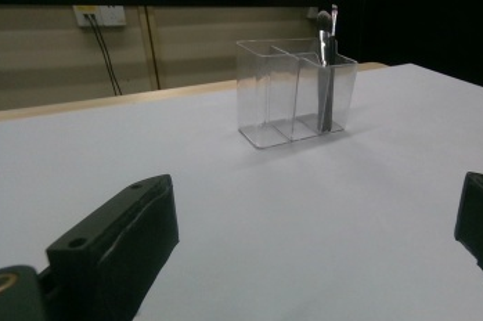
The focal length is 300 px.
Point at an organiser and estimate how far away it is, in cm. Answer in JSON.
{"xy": [283, 96], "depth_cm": 30.6}
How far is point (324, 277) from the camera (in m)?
0.20
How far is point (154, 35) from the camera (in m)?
1.33
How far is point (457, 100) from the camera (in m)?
0.51
